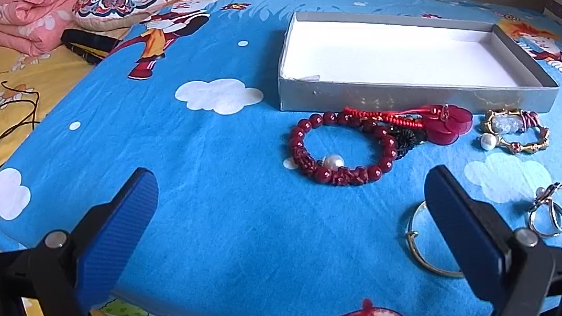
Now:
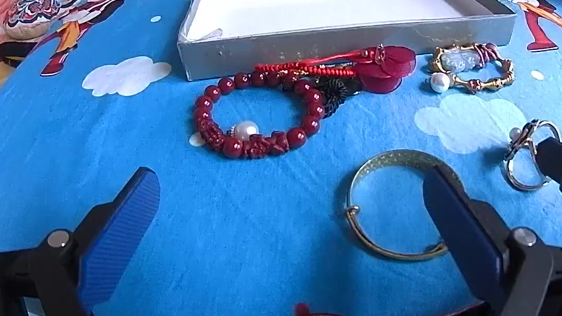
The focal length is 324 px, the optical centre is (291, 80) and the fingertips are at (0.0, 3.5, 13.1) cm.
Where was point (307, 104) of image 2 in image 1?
[383, 146]
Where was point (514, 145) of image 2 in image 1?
[537, 201]
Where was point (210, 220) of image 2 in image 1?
[300, 229]
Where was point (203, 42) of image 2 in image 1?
[301, 81]
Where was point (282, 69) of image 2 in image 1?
[366, 115]
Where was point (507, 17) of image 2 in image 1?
[551, 89]
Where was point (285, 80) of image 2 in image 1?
[366, 124]
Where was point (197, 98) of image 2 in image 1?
[291, 128]
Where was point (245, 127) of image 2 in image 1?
[334, 160]
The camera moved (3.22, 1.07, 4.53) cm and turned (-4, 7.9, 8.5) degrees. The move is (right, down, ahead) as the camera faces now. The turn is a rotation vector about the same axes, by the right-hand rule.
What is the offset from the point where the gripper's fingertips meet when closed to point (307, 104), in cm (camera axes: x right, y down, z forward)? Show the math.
Match in image 1: (383, 146)
Lens distortion: too large to triangulate
Depth ~ 19.8 cm
Right of the camera = (x - centre x) * depth / focal length = (307 - 291) * 19.8 / 324 = 1.0 cm
Down from the camera = (y - centre y) * depth / focal length = (104 - 80) * 19.8 / 324 = 1.5 cm
From the fingertips = (right, down, depth) - fingertips = (1.0, 1.5, 19.8) - (0.0, 3.5, 13.1) = (1.0, -2.0, 6.7) cm
Is that point where the fingertips would close? no
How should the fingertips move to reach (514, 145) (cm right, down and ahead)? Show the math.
Match in image 1: (537, 201)
Lens distortion: too large to triangulate
Depth ~ 15.3 cm
Right of the camera ~ 12.9 cm
Down from the camera ~ 3.8 cm
From the fingertips = (right, down, depth) - fingertips = (12.9, 3.8, 15.3) - (0.0, 3.5, 13.1) = (12.9, 0.3, 2.2) cm
Is that point where the fingertips would close? no
